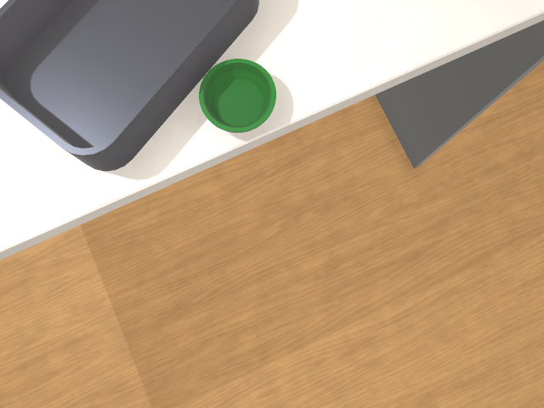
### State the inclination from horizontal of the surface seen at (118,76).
0°

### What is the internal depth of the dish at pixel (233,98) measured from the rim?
2.1cm

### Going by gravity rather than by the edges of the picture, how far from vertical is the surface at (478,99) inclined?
0°

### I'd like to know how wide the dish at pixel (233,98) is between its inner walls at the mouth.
7.0cm

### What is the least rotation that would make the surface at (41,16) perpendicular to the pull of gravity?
90°

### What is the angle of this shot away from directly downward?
10°

